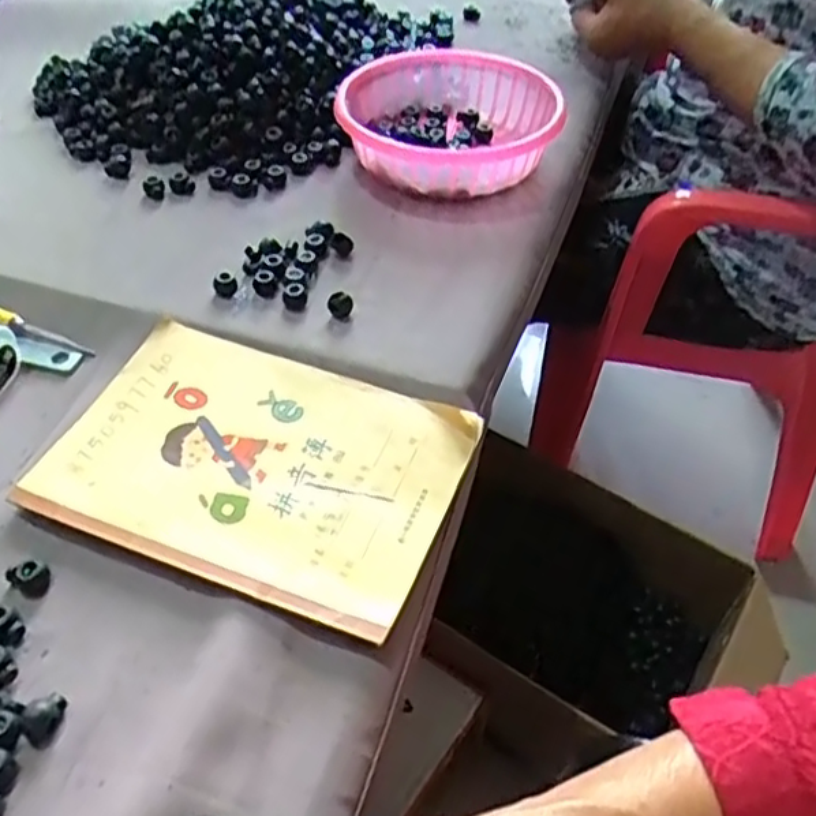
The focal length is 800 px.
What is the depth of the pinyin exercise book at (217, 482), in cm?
42.3
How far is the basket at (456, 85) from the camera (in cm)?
60.8
